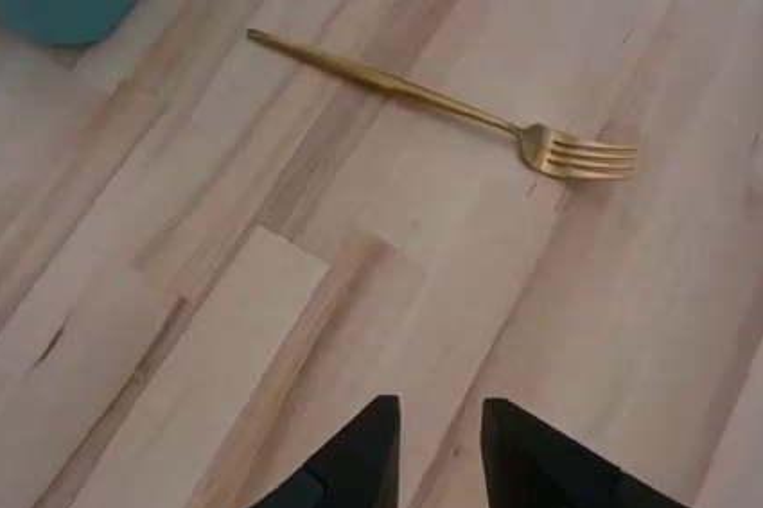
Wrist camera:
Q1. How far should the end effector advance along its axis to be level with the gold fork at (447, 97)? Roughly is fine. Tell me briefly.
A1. 0.24 meters more.

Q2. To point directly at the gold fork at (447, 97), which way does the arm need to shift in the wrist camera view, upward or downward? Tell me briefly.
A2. Needs to go up.

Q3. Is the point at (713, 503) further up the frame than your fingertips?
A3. No.

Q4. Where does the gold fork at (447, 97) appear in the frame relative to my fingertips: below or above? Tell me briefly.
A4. The gold fork at (447, 97) appears above the fingertips in the frame.

